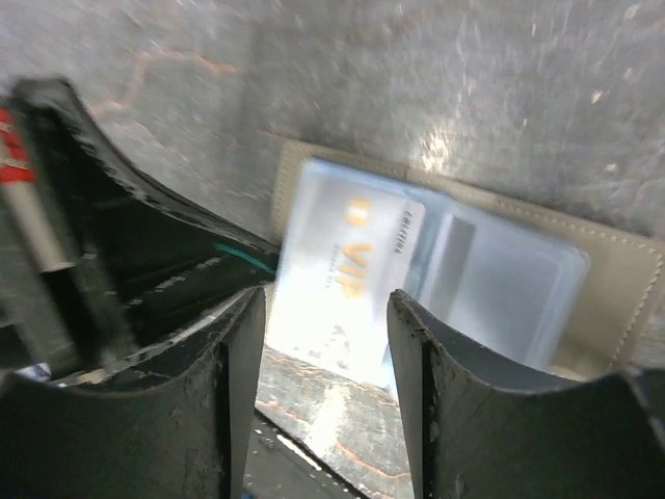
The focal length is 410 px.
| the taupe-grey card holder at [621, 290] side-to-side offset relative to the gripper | 11.1 cm to the right |
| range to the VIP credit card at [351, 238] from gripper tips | 3.9 cm |
